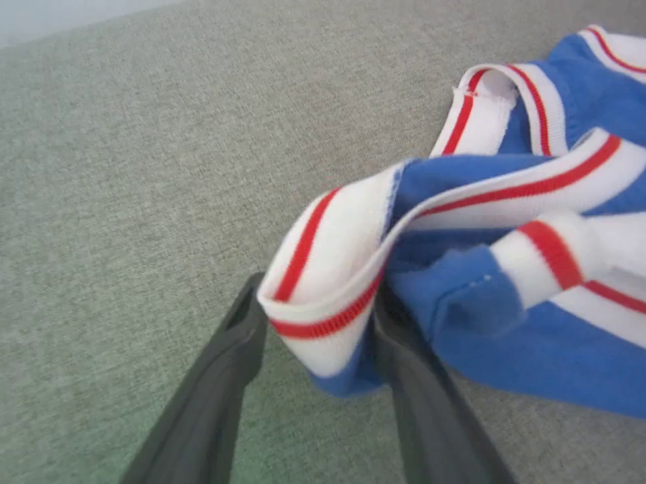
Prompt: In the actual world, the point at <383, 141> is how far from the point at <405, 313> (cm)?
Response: about 9.0 cm

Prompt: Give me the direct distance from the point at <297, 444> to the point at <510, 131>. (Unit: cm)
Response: about 15.1 cm

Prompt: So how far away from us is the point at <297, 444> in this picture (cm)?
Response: about 10.1 cm

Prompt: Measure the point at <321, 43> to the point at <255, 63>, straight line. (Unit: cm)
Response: about 4.0 cm

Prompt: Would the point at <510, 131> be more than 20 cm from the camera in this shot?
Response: no

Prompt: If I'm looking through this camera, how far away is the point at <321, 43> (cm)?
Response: about 18.1 cm

